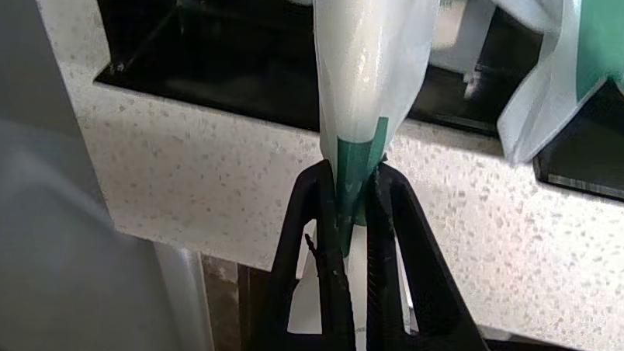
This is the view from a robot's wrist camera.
Query: Does the spot at <547, 88> lie farther from the camera than the spot at <502, 345>?
Result: nope
Query: Does the spot at <234, 182> lie farther from the camera than the spot at <29, 266>?
Result: nope
Query: Does the spot at <514, 175> lie farther from the camera than the spot at <203, 342>?
Result: nope
Query: Guess how far the spot at <561, 30> is from the lens. Answer in meters. Use a full sentence.
Result: Relative to the camera, the spot at <561, 30> sits at a depth of 0.113 m.
